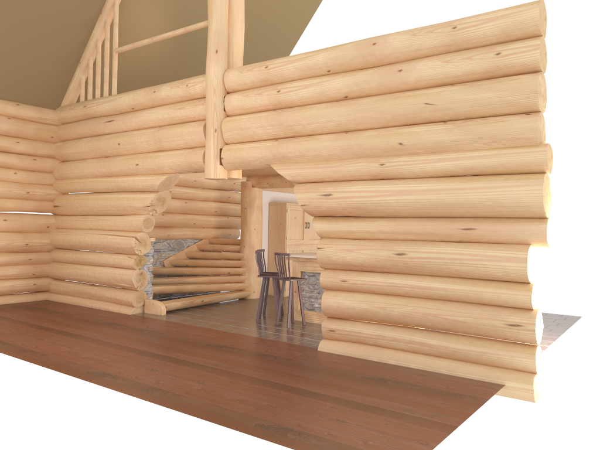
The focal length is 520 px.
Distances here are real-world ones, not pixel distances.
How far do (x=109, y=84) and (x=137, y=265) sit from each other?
4.94 metres

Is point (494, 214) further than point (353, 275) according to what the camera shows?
No

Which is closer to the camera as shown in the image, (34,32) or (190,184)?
(34,32)

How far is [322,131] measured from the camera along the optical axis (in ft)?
25.6

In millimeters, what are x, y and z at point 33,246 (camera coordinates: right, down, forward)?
(-5982, 492, 11646)

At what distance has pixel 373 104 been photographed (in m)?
7.18

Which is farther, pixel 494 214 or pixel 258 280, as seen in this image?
pixel 258 280

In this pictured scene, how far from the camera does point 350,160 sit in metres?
7.46

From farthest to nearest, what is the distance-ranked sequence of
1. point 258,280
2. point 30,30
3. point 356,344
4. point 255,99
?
point 258,280 → point 30,30 → point 255,99 → point 356,344

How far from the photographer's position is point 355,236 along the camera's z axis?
744cm

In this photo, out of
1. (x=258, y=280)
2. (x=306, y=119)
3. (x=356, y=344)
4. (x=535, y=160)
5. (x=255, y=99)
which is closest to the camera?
(x=535, y=160)

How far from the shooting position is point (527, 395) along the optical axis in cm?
588

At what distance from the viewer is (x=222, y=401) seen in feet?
17.3

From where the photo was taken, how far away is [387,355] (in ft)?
22.7

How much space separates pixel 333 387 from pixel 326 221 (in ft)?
8.79

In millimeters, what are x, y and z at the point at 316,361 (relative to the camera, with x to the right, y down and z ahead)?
(222, 1817, 6902)

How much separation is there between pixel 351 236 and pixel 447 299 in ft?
5.35

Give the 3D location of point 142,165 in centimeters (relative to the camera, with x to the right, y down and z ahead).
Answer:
(-306, -116, 1012)

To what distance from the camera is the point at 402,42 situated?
698 centimetres

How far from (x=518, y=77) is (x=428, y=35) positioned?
51.9 inches

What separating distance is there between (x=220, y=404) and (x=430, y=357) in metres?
2.87

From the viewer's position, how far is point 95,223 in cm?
1117

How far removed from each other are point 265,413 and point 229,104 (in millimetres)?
5575
